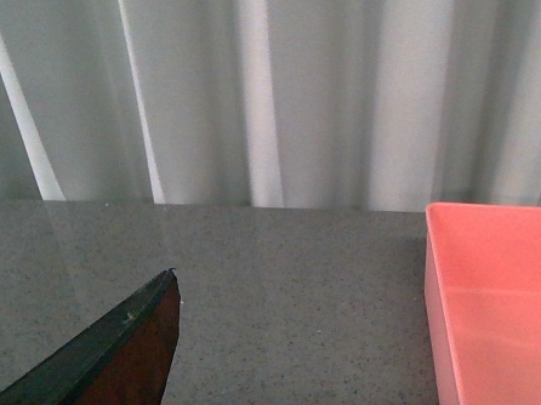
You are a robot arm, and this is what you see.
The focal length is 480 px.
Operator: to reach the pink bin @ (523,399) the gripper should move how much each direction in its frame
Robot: 15.3 centimetres to the right, 29.4 centimetres down, 18.1 centimetres forward.
